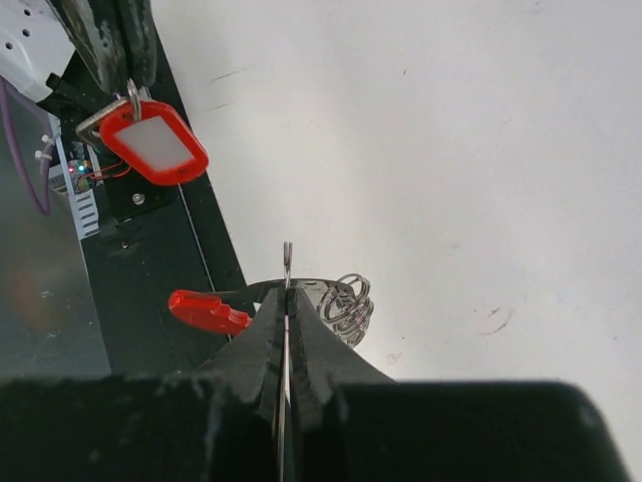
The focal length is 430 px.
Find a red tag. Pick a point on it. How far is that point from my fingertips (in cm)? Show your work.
Where the fingertips would meet: pixel (287, 296), depth ≈ 14.9 cm
Red tag: pixel (155, 143), depth ≈ 12.5 cm
Ahead = object depth − fingertip depth = 12.5 − 14.9 = -2.4 cm
Right of the fingertips ≈ -3.8 cm
Down from the fingertips ≈ -4.7 cm
Total distance = √(ahead² + right² + down²) = √((-2.4)² + (-3.8)² + (-4.7)²) = 6.5 cm
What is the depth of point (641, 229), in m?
0.47
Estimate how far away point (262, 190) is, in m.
0.50
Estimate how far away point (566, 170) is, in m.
0.49
